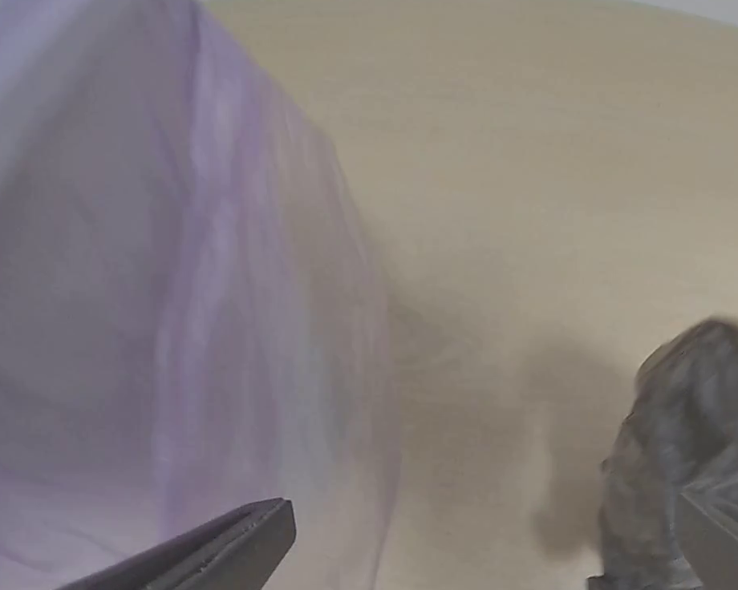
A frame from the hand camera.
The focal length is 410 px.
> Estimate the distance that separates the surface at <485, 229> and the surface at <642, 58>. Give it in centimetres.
31.0
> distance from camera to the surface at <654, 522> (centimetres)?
10.9
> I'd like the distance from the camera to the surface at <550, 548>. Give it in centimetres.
19.4
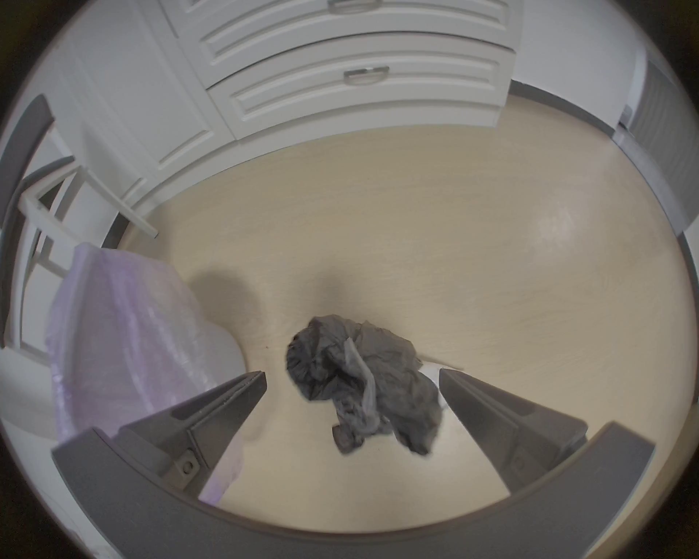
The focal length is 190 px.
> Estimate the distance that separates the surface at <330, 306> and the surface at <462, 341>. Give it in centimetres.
18.7
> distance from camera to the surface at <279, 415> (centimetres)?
21.8
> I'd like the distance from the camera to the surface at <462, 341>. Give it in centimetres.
21.6
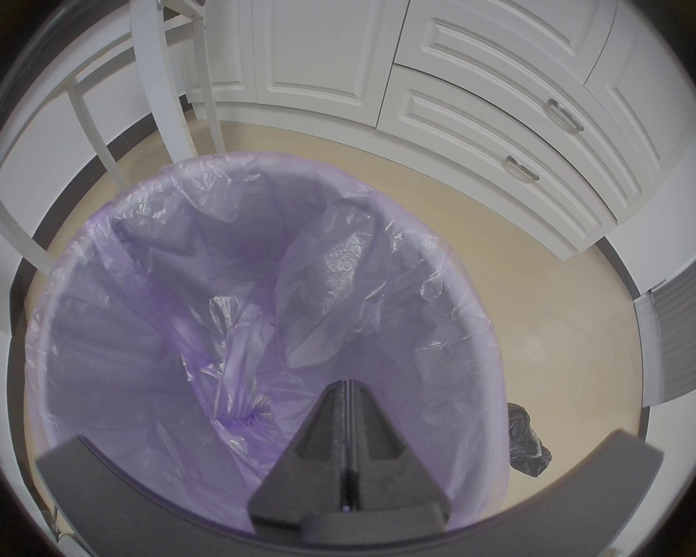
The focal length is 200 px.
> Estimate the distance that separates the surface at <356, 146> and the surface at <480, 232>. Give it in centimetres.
43.9
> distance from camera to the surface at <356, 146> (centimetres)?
53.7
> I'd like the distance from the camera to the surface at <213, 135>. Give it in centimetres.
38.9
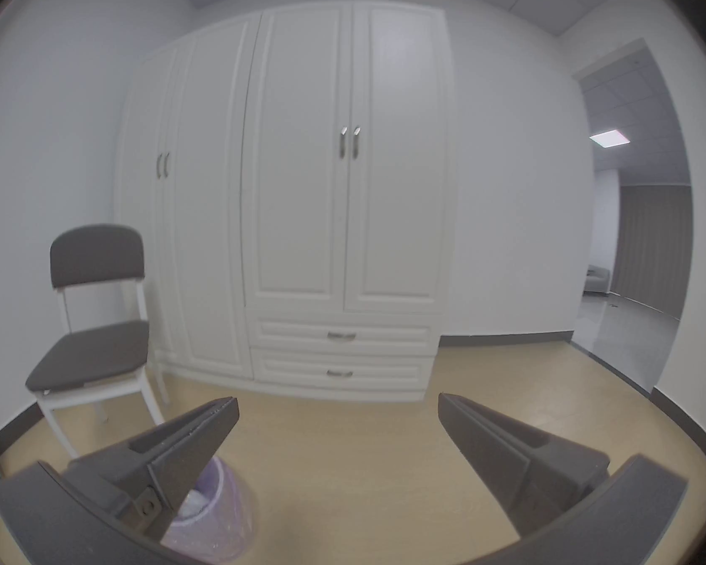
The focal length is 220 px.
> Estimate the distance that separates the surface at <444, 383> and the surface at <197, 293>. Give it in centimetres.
130.0
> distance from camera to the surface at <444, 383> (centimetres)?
106.9
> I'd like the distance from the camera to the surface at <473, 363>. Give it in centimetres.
126.4
